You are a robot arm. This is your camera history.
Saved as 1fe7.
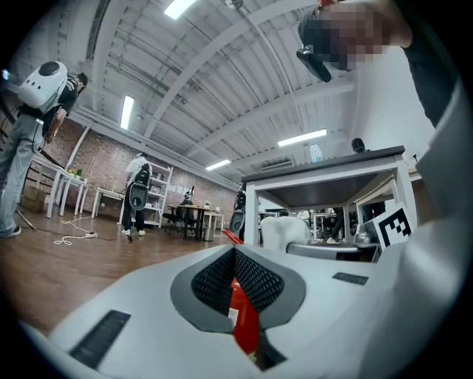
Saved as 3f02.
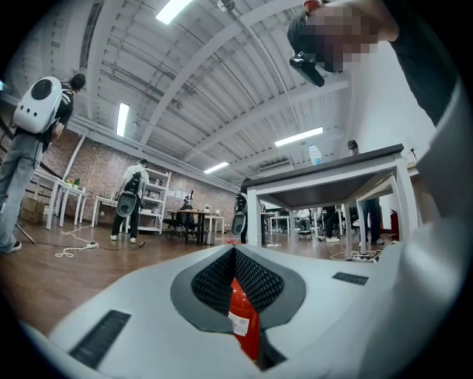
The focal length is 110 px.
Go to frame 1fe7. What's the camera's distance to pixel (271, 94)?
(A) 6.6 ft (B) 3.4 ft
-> (A) 6.6 ft
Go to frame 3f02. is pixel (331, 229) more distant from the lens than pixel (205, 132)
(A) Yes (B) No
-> (B) No
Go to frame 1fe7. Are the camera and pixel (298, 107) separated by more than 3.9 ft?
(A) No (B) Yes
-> (B) Yes
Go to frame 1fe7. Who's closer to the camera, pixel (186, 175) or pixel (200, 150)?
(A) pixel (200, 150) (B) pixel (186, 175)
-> (A) pixel (200, 150)
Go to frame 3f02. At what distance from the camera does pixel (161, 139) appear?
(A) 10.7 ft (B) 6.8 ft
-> (A) 10.7 ft
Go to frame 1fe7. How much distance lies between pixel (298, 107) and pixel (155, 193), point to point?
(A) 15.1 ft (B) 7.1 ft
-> (A) 15.1 ft
